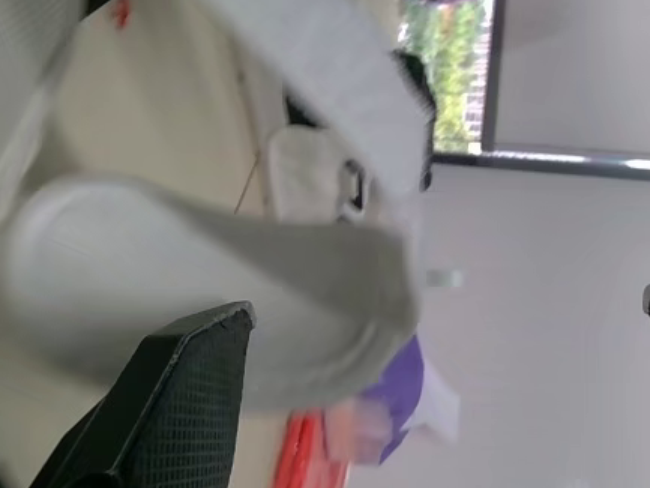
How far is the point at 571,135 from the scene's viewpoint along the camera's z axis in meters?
1.035

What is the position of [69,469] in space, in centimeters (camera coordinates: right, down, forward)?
(-2.6, 2.3, 6.1)

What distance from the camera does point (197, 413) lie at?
0.263ft

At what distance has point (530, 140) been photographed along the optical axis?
104.8 cm

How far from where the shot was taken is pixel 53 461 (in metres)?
0.063

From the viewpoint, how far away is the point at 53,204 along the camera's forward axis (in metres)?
0.112

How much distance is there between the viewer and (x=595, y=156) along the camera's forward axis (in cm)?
99.7

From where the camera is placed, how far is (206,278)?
0.115 meters

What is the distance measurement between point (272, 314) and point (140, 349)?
0.038 m

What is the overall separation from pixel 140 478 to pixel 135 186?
0.222 ft

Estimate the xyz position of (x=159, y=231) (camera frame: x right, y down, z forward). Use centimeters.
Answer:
(-3.2, -0.2, 11.9)

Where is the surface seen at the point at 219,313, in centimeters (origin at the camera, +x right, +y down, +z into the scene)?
(-1.6, 1.1, 9.4)

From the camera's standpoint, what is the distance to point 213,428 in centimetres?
8.6

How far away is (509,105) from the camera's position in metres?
1.060
